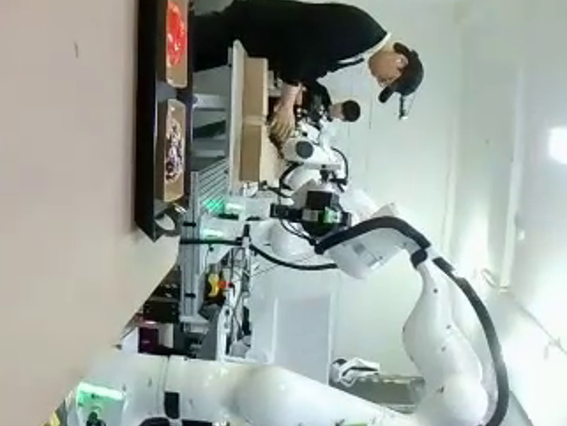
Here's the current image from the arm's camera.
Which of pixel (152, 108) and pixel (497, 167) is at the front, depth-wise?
pixel (152, 108)
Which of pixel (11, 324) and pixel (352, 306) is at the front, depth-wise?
pixel (11, 324)
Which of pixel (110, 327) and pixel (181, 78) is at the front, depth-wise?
pixel (110, 327)
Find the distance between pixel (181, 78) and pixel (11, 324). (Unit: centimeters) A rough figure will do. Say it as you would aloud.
fifty-five centimetres
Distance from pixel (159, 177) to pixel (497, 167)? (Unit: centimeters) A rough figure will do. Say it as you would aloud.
four hundred twenty centimetres
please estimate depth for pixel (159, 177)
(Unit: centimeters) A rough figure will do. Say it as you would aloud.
eighty-eight centimetres
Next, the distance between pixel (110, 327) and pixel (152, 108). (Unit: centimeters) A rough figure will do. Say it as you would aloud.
thirty centimetres
